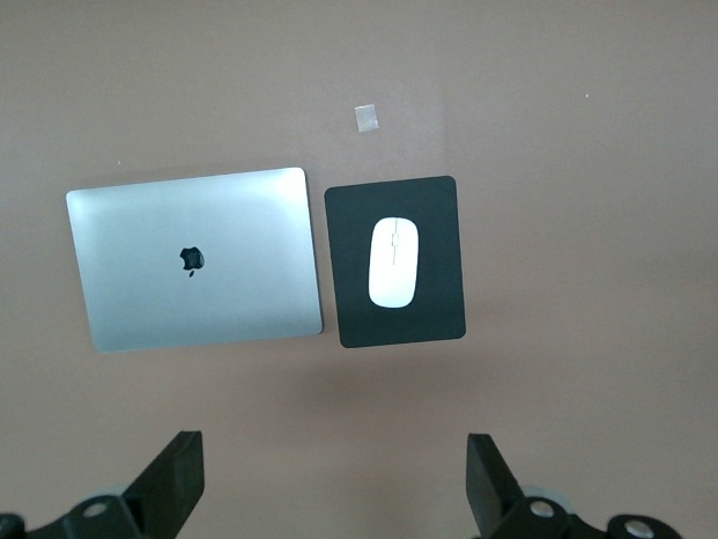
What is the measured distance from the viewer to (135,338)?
586mm

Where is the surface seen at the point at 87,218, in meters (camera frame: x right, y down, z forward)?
(-0.341, -0.065, 0.564)

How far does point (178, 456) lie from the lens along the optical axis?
131 millimetres

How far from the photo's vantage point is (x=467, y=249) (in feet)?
1.842

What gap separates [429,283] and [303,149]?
22.9 centimetres

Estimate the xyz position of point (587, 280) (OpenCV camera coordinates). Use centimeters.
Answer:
(29.0, 1.4, 56.1)

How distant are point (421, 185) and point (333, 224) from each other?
0.119 metres

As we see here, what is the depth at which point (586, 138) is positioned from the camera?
0.537 metres

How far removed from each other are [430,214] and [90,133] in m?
0.435

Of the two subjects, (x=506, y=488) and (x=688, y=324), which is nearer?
(x=506, y=488)

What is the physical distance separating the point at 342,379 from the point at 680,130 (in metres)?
0.518

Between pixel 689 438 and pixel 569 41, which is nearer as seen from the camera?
pixel 569 41

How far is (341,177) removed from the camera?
55.5 centimetres

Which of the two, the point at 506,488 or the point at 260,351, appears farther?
the point at 260,351

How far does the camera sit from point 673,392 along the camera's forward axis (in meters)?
0.576

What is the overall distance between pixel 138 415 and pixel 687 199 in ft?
2.507

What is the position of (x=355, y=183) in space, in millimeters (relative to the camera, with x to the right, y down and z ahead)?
(-4, -106, 556)

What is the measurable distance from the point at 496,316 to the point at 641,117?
295 millimetres

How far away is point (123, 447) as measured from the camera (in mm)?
617

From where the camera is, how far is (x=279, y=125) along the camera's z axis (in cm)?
54.9

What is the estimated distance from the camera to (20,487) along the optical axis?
63.3 centimetres

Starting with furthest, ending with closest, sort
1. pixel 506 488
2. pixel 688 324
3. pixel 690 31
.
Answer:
pixel 688 324 → pixel 690 31 → pixel 506 488

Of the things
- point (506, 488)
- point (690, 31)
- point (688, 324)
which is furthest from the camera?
point (688, 324)
